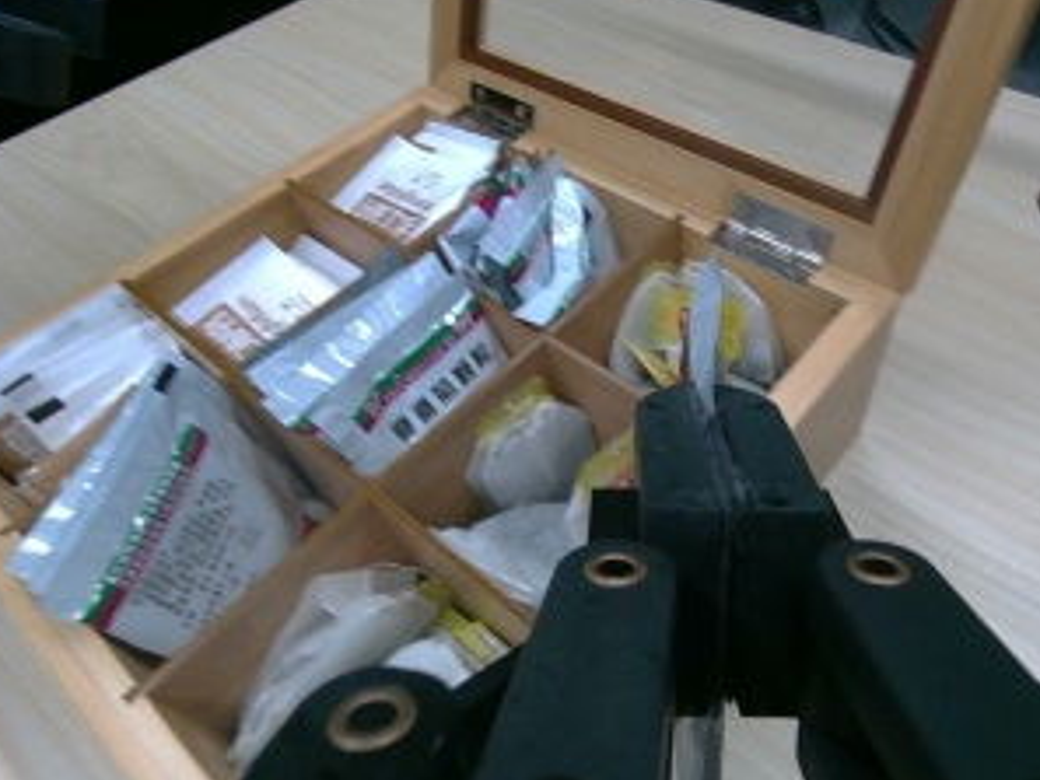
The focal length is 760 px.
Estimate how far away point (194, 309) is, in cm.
28.0
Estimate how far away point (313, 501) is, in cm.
25.0
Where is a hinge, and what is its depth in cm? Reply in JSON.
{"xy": [765, 236], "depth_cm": 25.9}
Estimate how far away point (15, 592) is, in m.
0.192
